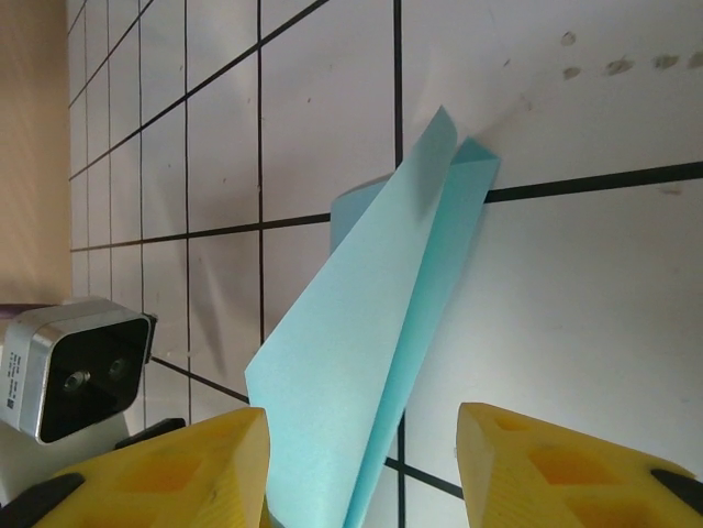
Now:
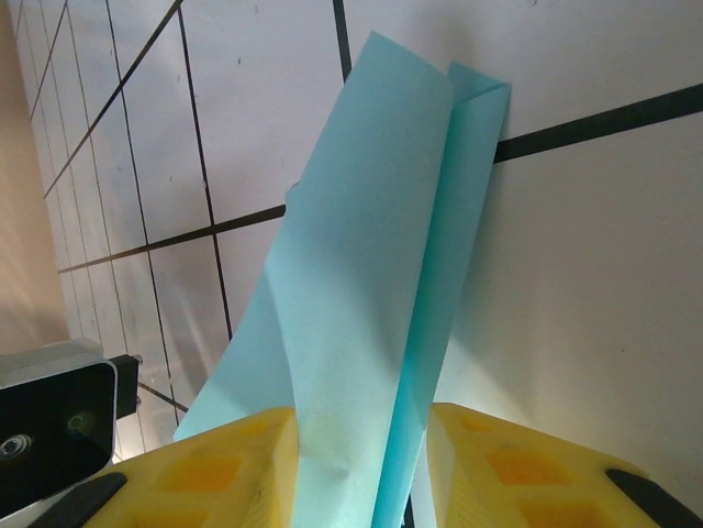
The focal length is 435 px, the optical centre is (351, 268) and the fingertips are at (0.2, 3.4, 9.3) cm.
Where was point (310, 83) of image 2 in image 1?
[367, 129]
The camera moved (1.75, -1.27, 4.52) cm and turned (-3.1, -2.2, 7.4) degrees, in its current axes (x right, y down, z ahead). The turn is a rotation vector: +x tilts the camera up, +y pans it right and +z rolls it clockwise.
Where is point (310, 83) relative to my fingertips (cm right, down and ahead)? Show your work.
In image 1: (367, 129)
Lens distortion: small
Corrected for the turn = (367, 129) rotated by (3.1, 2.2, -7.4) degrees = (364, 100)
Parallax in x = 364 - 310 = 54 px
Pixels from centre = 364 - 351 = 13 px
Depth = (focal length * move right - pixels from centre * move ahead) / parallax = (435 * 1.75 - 13 * 4.52) / 54 = (761.25 - 58.76) / 54 = 702.49 / 54 = 13.0 cm
Right of the camera = (x - centre x) * depth / focal length = (310 - 351) * 13.0 / 435 = -1.2 cm
Down from the camera = (y - centre y) * depth / focal length = (83 - 268) * 13.0 / 435 = -5.5 cm
Offset = (right, down, depth) - fingertips = (-1.2, -5.5, 13.0) - (0.2, 3.4, 9.3) = (-1.4, -8.9, 3.7) cm
Between the fingers? no
